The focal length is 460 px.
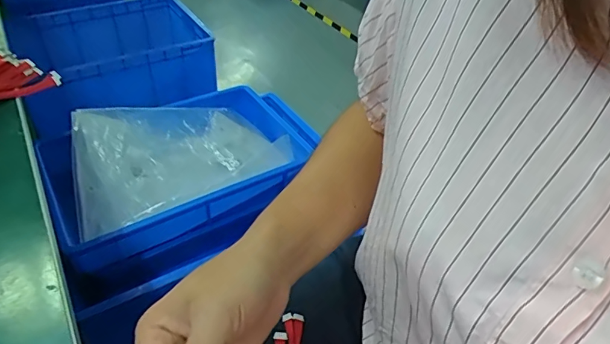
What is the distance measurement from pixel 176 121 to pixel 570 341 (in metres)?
0.805

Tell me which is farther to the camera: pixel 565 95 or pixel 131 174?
pixel 131 174

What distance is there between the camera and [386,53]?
0.344 meters

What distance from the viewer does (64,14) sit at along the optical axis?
1.390 m

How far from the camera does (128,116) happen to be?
847 mm

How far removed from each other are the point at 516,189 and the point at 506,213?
0.012 metres

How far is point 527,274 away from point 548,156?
54mm

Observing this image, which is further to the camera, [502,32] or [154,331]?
[154,331]

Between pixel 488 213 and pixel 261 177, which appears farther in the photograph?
pixel 261 177

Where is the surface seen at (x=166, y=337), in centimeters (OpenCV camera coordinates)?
(-8.1, 9.6, 27.0)

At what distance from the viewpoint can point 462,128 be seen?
9.13 inches

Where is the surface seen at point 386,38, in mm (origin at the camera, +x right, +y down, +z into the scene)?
(60, -98, 340)

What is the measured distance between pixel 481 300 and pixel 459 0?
0.151 meters

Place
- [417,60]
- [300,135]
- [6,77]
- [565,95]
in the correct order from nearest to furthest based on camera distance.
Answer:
[565,95] → [417,60] → [6,77] → [300,135]

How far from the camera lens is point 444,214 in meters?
0.238

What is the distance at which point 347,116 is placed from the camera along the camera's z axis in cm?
45.0

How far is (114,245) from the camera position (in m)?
0.685

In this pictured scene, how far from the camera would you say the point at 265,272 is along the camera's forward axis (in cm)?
30.2

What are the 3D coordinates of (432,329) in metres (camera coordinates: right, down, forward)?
(0.074, 0.091, 0.267)

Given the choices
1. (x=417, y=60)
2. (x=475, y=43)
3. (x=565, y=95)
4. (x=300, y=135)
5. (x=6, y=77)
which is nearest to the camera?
(x=565, y=95)

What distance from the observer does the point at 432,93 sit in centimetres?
25.2

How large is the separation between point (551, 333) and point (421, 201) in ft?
0.283

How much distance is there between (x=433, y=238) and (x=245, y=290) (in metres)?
0.117
